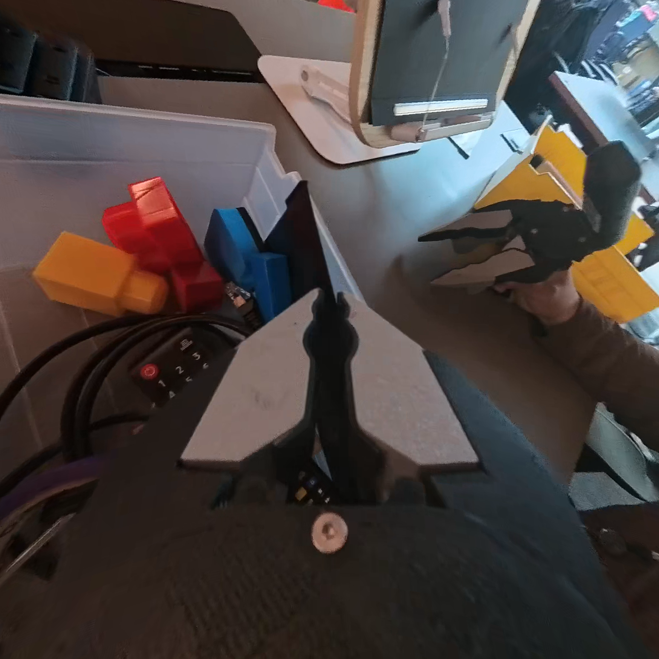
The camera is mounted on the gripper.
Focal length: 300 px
Depth estimate for the white bin at column 127, row 131, please. Give it in inches. A rough figure will do.
6 inches

What's the z-distance of the yellow block at column 88, row 272 from the camera, in inches? A rough figure will do.
7 inches

I'd like to know the distance between the white bin at column 127, row 131 and the remote control at column 174, row 369. Give it in inches. A rough figure will do.
5 inches

Please verify whether the lens is less than 4 inches from the remote control at column 174, row 369. (Y/N)
N

